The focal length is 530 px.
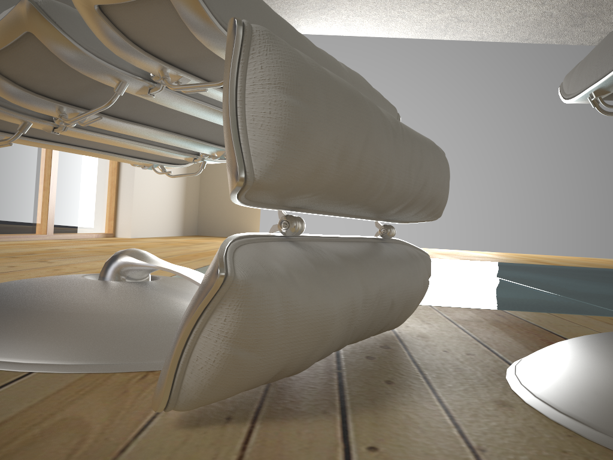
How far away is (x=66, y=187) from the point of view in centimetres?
340

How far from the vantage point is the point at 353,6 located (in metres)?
5.43

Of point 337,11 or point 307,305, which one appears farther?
point 337,11

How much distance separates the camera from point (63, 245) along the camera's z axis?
264cm

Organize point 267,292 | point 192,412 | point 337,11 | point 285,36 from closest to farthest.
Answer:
1. point 267,292
2. point 192,412
3. point 285,36
4. point 337,11

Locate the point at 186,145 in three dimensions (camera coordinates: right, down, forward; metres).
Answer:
(-0.18, -0.11, 0.82)

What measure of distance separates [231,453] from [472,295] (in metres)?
1.16

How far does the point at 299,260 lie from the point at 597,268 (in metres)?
3.59

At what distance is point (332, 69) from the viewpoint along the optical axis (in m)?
0.65

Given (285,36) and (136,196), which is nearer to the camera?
(285,36)

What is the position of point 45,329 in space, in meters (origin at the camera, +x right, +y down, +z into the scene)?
(-0.28, 0.12, 0.56)

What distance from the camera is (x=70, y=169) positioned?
345 centimetres

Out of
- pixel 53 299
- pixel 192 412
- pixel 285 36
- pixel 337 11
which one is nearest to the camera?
pixel 192 412

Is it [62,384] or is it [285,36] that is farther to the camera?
[285,36]

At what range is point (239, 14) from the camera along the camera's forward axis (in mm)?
469

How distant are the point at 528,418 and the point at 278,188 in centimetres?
30

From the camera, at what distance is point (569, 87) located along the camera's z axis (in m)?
0.76

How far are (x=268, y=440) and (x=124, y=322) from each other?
0.90 feet

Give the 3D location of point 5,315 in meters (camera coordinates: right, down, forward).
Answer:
(-0.33, 0.11, 0.59)

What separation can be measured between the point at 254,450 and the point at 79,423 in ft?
0.45

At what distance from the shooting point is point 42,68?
536 mm

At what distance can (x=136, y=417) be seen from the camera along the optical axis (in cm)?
41

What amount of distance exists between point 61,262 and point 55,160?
1.71 metres
